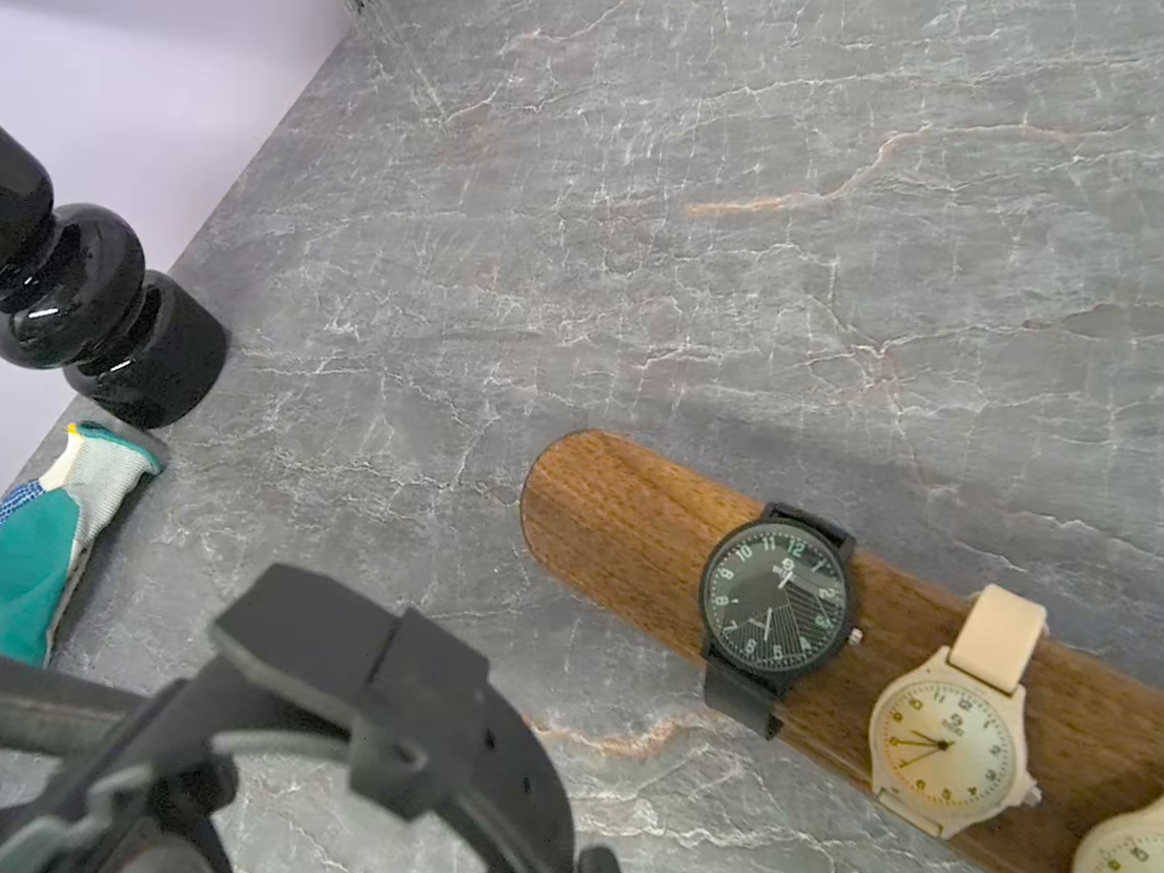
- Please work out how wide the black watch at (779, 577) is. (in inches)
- 1.5 in
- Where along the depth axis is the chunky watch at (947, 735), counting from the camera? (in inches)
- 6.4 in
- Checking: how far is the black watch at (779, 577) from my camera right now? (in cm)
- 19.2 cm
